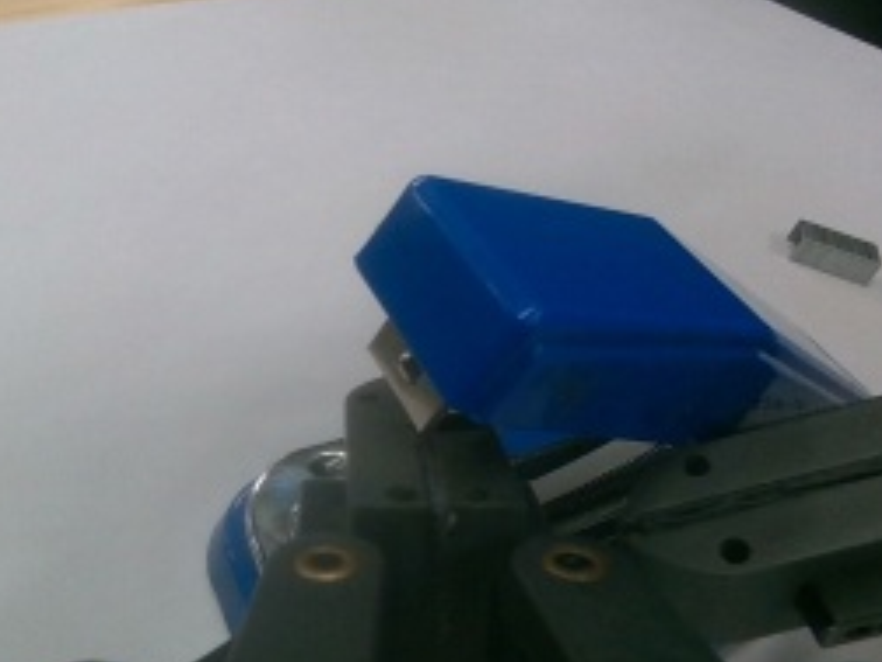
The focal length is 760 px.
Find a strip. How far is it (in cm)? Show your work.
Pixel: (834, 250)
Opposite edges: (788, 236), (880, 269)
Span in pixels = sqrt((880 - 788)**2 + (269 - 236)**2) = 98 px
Real span ~ 2.8 cm
Depth = focal length * real span / span in pixels = 760 * 2.8 / 98 = 21.7 cm
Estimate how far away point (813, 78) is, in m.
0.363
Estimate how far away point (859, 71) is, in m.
0.382
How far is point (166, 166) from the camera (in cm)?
21.1
